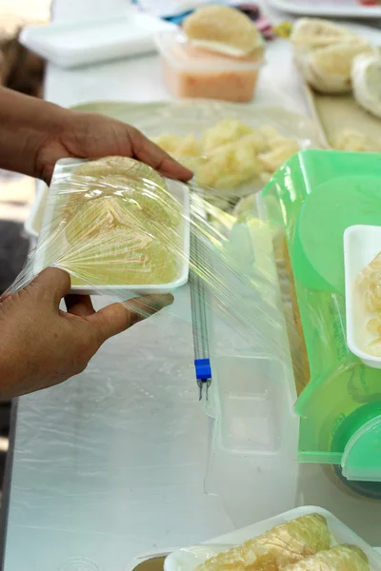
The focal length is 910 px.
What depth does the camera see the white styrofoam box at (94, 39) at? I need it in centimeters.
Approximately 145 centimeters

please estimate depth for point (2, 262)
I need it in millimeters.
Approximately 1666 millimeters

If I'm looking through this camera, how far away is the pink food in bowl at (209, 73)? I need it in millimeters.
Approximately 1298 millimeters

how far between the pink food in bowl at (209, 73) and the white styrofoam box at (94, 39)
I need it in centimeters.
Approximately 25 centimeters

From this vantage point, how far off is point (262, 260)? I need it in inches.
Approximately 36 inches

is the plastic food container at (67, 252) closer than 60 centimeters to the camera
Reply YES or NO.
NO

